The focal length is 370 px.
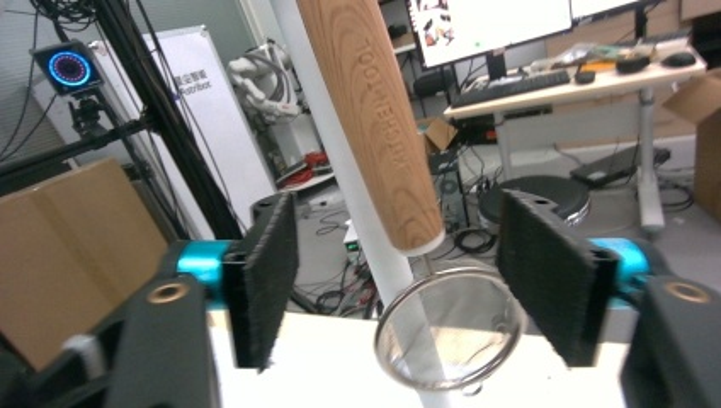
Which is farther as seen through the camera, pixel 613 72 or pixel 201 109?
pixel 201 109

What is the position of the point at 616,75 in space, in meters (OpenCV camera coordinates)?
(0.814, -0.406, 1.165)

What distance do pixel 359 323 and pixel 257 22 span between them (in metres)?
2.909

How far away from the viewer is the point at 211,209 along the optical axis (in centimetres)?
140.4

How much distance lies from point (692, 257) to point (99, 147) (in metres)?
1.986

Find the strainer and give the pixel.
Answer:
[451, 335]

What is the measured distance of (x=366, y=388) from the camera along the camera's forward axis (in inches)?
17.41

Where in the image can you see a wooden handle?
(374, 119)

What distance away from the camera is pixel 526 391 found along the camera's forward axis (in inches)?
14.77

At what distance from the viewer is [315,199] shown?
2751 millimetres

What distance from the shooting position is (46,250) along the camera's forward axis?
1.567 metres

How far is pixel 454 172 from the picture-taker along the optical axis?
1.646 metres

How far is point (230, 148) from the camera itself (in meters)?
2.347

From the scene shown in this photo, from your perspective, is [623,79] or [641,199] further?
[641,199]

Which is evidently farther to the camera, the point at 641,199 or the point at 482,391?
the point at 641,199

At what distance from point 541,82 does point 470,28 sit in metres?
0.346

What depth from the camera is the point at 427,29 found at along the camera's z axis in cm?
149.0

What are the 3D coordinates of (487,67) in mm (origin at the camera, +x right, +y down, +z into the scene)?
(525, -563, 1523)

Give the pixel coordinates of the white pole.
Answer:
[335, 160]

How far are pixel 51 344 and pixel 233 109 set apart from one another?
5.081ft
